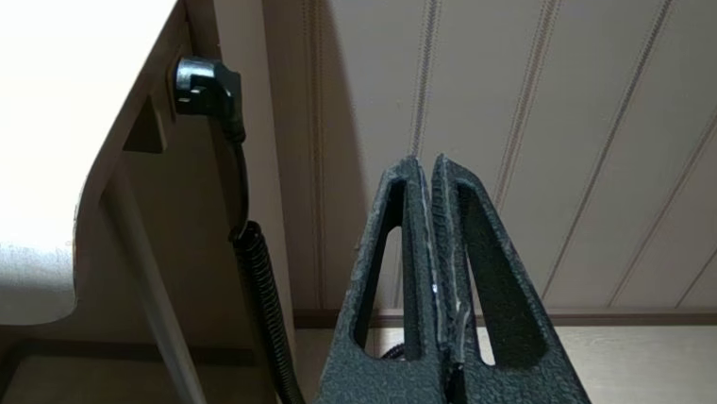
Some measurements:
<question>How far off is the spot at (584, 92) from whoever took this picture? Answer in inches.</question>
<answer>Maybe 27.7 in.</answer>
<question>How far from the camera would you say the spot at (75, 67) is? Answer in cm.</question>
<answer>I'd say 31.5 cm.</answer>
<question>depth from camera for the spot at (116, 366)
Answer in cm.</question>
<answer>It's about 108.1 cm away.</answer>
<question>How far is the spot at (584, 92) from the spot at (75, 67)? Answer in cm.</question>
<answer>My estimate is 56.9 cm.</answer>
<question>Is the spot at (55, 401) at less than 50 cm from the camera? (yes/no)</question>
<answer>no</answer>
